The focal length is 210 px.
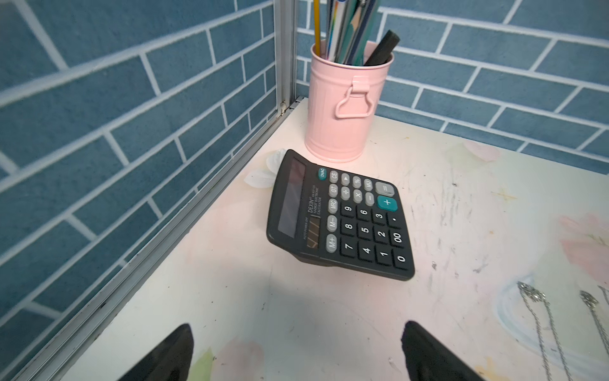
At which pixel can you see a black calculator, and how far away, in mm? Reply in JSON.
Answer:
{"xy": [343, 217], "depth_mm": 215}

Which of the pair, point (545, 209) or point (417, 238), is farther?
point (545, 209)

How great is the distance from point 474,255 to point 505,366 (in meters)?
0.092

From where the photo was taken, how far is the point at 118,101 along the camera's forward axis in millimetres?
203

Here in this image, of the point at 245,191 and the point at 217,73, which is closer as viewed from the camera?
the point at 245,191

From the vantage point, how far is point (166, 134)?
25.9 cm

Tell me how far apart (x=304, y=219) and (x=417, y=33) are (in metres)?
0.294

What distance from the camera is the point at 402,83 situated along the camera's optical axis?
335 mm

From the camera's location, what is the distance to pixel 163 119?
0.248 m

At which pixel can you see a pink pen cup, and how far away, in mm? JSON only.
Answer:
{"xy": [345, 105], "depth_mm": 245}

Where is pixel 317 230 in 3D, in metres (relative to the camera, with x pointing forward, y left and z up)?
(0.202, -0.018, -0.024)

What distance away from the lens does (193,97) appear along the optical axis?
0.892 feet

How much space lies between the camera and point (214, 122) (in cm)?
31.8

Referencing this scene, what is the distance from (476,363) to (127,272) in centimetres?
32.7

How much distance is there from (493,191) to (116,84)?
0.442 m

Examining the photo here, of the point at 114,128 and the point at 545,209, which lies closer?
the point at 114,128

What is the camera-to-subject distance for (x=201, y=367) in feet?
0.508

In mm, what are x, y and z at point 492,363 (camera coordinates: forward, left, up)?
(165, -152, -116)

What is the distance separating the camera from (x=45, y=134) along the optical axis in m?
0.169
